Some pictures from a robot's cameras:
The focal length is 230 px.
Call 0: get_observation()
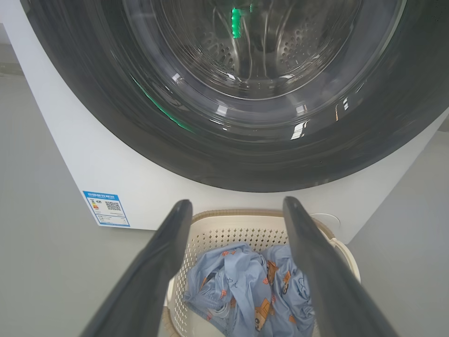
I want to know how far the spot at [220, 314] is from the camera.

401mm

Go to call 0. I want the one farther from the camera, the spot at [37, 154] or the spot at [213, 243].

the spot at [37, 154]

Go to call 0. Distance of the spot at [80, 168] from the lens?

402mm

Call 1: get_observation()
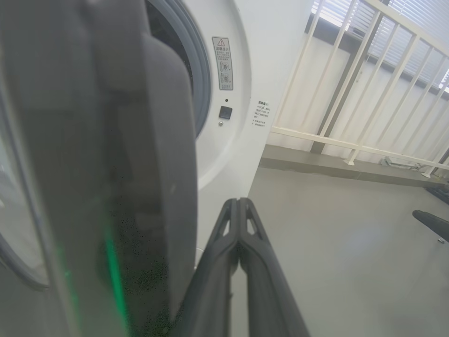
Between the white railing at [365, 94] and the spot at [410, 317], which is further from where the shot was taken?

the white railing at [365, 94]

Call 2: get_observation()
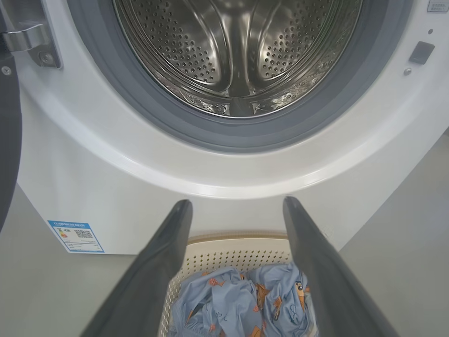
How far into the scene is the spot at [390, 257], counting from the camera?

547mm

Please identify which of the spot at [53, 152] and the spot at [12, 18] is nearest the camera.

the spot at [12, 18]

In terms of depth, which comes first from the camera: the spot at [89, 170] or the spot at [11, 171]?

the spot at [11, 171]

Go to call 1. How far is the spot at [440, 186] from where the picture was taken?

1558mm

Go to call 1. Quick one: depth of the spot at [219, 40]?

344mm

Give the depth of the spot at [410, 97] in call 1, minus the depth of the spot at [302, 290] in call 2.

941mm

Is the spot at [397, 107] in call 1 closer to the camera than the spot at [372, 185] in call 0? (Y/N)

N

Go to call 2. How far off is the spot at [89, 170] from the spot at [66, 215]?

126mm

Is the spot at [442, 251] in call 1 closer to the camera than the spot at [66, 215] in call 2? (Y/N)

N

